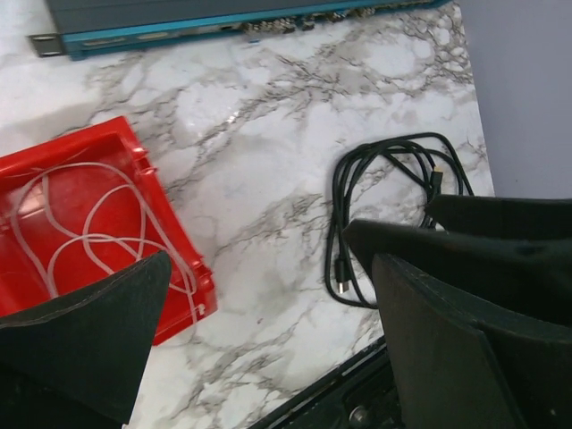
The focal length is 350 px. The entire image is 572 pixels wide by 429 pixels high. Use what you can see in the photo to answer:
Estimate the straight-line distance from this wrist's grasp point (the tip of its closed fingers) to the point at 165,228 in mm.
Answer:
142

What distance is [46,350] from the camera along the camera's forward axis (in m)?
0.071

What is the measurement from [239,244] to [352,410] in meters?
0.264

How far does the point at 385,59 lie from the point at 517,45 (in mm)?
195

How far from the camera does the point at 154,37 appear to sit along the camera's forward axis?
28.9 centimetres

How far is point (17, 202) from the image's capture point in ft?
0.876

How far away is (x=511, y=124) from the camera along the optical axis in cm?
51.0

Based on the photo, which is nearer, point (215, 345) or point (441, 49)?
point (215, 345)

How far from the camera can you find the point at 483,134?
516mm

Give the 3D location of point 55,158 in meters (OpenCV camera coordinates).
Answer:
(-0.156, -0.040, 0.232)

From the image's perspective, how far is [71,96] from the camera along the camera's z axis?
286 millimetres

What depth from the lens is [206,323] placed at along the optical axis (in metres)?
0.353

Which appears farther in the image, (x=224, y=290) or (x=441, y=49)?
(x=441, y=49)

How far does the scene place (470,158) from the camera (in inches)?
19.99

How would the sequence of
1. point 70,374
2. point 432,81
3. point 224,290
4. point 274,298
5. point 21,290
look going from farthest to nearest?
point 432,81, point 274,298, point 224,290, point 21,290, point 70,374

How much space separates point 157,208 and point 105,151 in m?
0.073

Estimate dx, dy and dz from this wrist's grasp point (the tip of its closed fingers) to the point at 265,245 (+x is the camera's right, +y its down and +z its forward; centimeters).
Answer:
(-1.8, 1.0, 22.6)

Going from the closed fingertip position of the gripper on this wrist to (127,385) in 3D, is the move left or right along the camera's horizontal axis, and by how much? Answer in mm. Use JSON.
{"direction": "left", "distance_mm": 43}

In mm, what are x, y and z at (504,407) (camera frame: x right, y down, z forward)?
(40, 35, 64)

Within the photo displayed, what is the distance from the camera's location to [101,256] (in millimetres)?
301

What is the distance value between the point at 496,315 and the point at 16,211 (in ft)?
1.051

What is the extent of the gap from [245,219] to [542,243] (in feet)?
0.922

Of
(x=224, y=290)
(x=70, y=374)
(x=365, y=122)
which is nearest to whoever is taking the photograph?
(x=70, y=374)

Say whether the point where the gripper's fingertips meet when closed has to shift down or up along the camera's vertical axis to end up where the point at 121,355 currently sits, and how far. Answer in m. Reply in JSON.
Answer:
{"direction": "down", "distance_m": 0.022}

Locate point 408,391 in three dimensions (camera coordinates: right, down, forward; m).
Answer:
(0.037, 0.054, 0.108)

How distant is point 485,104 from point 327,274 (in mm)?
364

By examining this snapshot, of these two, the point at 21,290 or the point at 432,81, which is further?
the point at 432,81
